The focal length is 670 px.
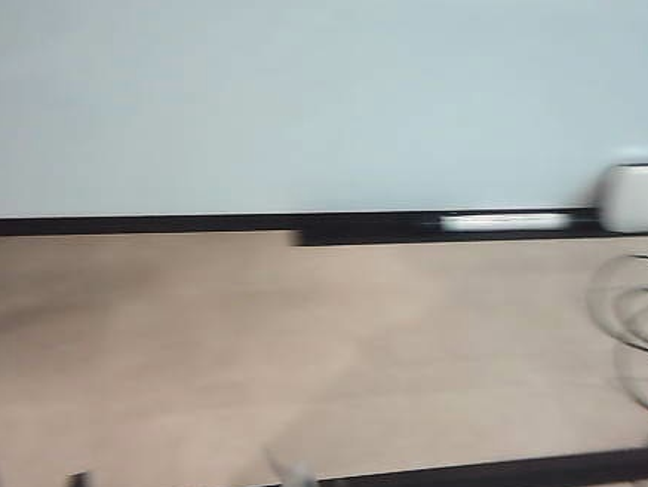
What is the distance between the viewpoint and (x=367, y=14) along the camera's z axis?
499 mm

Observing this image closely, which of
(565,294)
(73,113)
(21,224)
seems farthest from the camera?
(565,294)

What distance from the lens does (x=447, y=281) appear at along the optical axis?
1.697 meters

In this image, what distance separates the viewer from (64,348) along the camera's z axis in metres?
1.499

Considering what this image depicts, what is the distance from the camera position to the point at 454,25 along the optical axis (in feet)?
1.663

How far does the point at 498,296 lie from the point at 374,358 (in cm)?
39.3

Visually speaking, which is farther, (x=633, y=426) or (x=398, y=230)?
(x=633, y=426)

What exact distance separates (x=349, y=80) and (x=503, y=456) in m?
0.924

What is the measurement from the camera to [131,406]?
135.3 centimetres

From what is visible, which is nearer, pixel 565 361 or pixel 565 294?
pixel 565 361

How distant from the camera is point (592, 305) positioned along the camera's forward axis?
160.9 centimetres

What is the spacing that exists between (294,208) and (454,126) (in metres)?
0.152

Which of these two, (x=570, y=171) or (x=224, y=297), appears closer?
(x=570, y=171)

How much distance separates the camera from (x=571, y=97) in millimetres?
543

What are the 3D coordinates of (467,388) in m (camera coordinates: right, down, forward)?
(0.297, 0.299, 1.374)

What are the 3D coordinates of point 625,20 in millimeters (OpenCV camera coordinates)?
(236, -176, 511)

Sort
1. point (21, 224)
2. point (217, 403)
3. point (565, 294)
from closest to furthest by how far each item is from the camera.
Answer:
point (21, 224) → point (217, 403) → point (565, 294)

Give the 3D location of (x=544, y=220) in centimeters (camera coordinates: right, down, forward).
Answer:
(19.8, -2.1, 58.9)

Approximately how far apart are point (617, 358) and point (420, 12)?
1.183 meters

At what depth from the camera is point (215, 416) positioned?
132.5 centimetres

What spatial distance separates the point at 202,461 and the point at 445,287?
2.422 feet

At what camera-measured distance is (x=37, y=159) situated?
0.544 m

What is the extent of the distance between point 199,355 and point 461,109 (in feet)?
3.491
